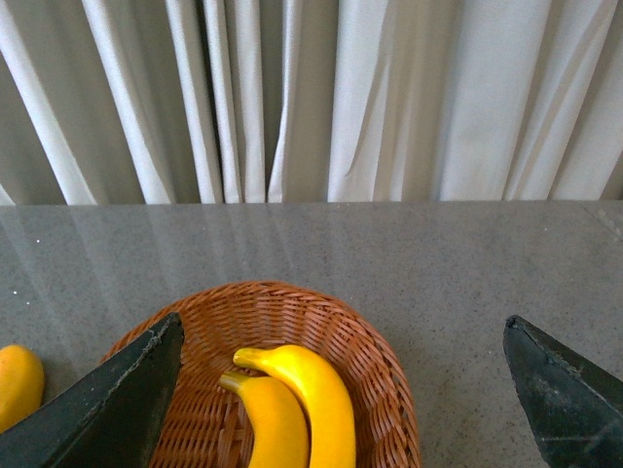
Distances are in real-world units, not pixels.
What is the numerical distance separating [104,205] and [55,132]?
0.438 ft

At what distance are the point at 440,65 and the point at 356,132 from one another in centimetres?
14.8

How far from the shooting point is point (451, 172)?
0.617 metres

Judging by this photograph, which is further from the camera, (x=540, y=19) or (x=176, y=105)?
(x=176, y=105)

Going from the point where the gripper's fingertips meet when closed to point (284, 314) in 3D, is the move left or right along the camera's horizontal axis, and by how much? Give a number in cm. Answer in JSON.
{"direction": "left", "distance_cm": 3.4}

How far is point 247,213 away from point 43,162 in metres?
0.356

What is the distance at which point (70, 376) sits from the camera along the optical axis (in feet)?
1.200

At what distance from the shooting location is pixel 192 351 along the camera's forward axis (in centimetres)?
35.1

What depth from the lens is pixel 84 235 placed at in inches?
22.79

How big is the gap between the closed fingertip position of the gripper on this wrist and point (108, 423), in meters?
0.055

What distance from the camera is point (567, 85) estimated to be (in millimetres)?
512

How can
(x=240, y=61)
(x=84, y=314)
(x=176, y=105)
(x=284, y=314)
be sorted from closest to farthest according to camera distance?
(x=284, y=314), (x=84, y=314), (x=240, y=61), (x=176, y=105)

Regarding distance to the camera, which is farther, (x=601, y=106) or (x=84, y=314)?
(x=601, y=106)

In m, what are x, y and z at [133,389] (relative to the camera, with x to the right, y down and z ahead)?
(-0.035, 0.030, 0.075)

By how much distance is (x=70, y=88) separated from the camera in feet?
1.910

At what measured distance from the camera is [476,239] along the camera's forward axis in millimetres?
550

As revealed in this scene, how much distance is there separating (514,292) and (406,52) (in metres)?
0.335

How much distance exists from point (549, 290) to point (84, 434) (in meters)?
0.506

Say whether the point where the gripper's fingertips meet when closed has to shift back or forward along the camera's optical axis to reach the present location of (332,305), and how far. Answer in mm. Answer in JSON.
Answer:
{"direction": "forward", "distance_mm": 245}

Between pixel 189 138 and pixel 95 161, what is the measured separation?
16.9cm

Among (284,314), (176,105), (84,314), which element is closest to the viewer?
(284,314)

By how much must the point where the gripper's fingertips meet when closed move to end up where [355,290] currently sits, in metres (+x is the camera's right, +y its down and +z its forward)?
(0.045, 0.039, 0.365)

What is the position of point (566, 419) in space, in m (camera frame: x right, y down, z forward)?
(0.052, 0.037, 0.078)

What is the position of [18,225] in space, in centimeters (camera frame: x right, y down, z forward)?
(-46.2, -2.0, 60.5)

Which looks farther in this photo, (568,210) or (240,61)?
(568,210)

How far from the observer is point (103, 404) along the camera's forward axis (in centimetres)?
6.7

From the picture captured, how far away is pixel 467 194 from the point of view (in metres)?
0.634
